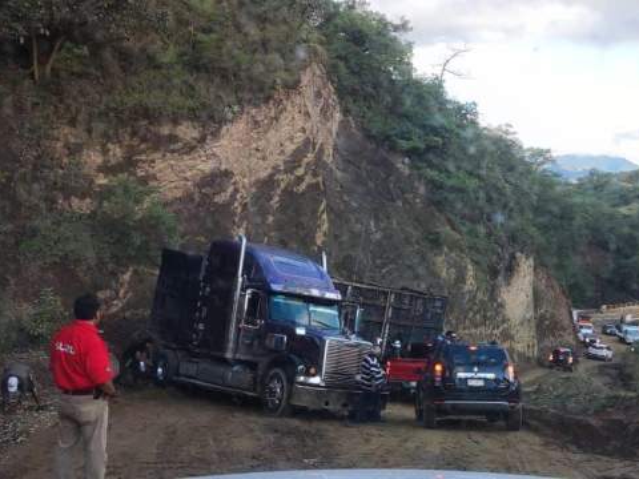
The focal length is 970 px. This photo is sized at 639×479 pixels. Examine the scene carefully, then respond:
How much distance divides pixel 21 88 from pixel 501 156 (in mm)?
36368

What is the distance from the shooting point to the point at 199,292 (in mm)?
19790

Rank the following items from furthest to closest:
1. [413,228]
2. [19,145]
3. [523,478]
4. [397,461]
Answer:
1. [413,228]
2. [19,145]
3. [397,461]
4. [523,478]

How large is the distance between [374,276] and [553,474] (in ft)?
81.7

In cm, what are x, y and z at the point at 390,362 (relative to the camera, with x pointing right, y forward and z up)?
(175, 2364, -302)

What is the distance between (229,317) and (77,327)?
10.4m

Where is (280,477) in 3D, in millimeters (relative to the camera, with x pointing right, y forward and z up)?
(-167, 4128, -1013)

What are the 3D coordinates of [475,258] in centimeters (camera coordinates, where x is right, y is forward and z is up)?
(737, 4523, -91)

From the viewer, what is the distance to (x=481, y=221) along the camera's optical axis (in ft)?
155

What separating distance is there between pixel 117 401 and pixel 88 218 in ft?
23.0

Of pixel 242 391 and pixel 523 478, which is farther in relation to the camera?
pixel 242 391

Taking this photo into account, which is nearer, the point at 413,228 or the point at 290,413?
the point at 290,413

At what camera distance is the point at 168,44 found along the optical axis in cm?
2783

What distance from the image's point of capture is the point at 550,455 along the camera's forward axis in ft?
44.6

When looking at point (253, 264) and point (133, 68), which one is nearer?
point (253, 264)

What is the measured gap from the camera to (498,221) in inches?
1937

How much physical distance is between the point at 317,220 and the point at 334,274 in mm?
2456

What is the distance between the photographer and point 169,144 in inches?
1062

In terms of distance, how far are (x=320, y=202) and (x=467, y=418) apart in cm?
1524

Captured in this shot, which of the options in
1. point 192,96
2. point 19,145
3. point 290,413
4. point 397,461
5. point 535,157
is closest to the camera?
point 397,461

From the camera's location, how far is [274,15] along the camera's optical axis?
32.2 metres

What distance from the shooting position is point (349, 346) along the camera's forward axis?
17.7m

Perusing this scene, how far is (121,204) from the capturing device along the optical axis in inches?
947
